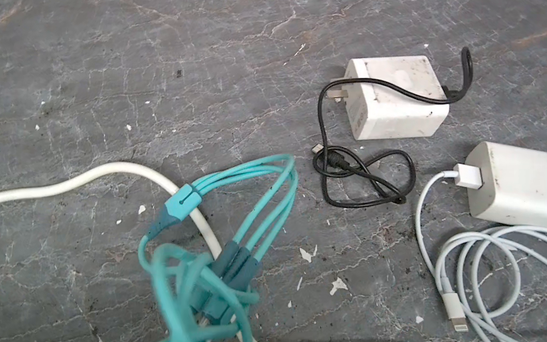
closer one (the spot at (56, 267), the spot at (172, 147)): the spot at (56, 267)
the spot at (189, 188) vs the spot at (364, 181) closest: the spot at (189, 188)
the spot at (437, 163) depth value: 0.249 m
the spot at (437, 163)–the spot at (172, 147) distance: 0.193 m
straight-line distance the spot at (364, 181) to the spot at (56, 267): 0.209 m
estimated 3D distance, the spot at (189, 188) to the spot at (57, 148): 0.115 m
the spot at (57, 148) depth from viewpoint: 0.228 m
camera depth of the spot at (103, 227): 0.201 m
